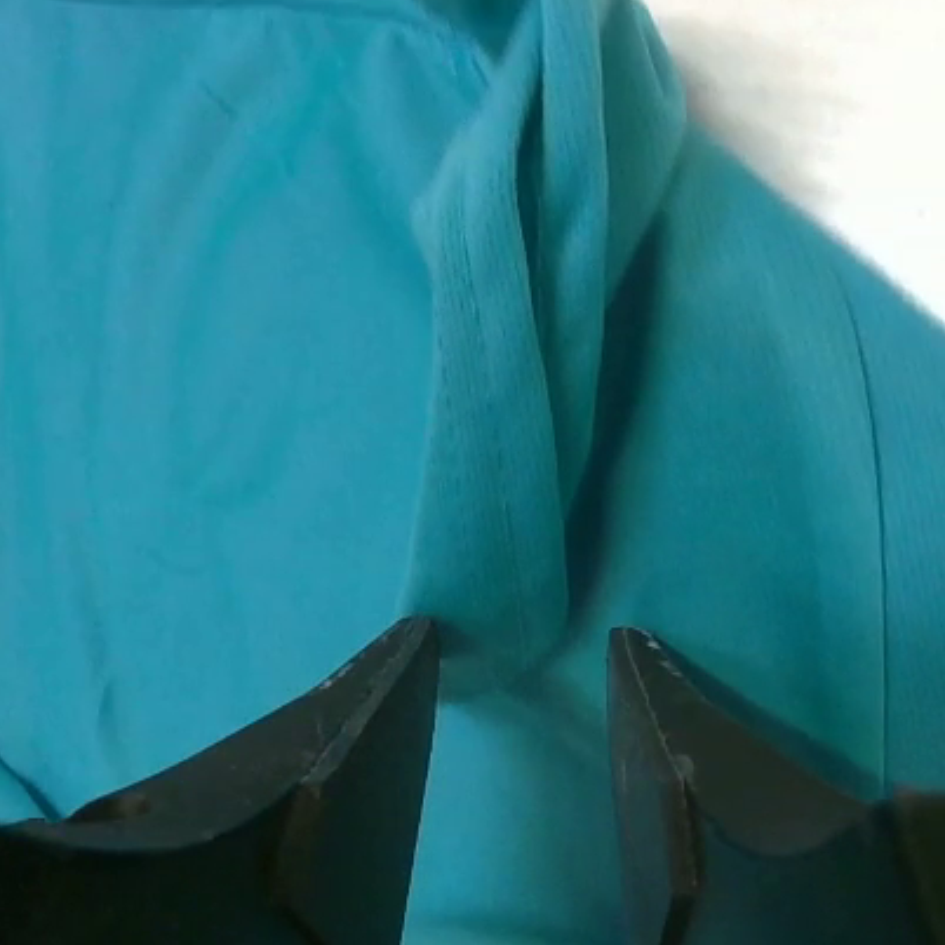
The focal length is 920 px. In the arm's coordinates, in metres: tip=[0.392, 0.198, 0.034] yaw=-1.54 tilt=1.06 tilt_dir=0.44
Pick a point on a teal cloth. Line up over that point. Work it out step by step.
Teal cloth: pixel (255, 323)
Where the gripper would land: (524, 651)
Error right in the image: about -0.084 m
Error up in the image: about 0.071 m
Image right, in the arm's axes = (cos(yaw), sin(yaw)) = (cos(-1.54), sin(-1.54)) = (0.031, -1.000)
Image up, in the arm's axes = (-sin(yaw), cos(yaw)) = (1.000, 0.031)
Move = error right * image right + error up * image up = -0.084 * (0.031, -1.000) + 0.071 * (1.000, 0.031) = (0.068, 0.086) m
Goal = tip + move = (0.392, 0.198) + (0.068, 0.086) = (0.460, 0.284) m
Length of the move = sqrt(0.068^2 + 0.086^2) = 0.110 m
Lined up before the move (within 0.02 m)? 0.110 >= 0.02, so no
